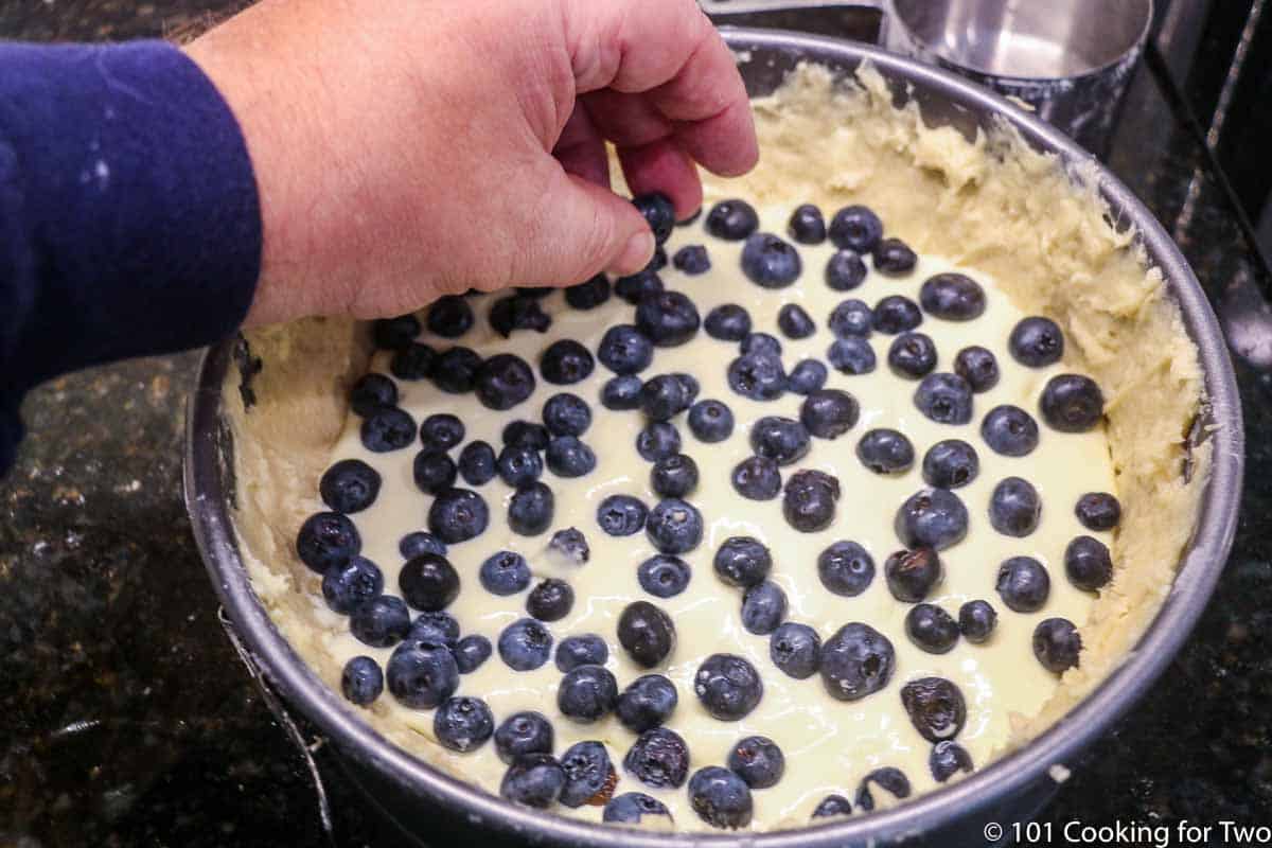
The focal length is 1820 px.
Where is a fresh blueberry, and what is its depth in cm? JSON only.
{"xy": [857, 661], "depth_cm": 37.5}
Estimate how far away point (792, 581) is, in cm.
39.6
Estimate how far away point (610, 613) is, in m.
0.393
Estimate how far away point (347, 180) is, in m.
0.346
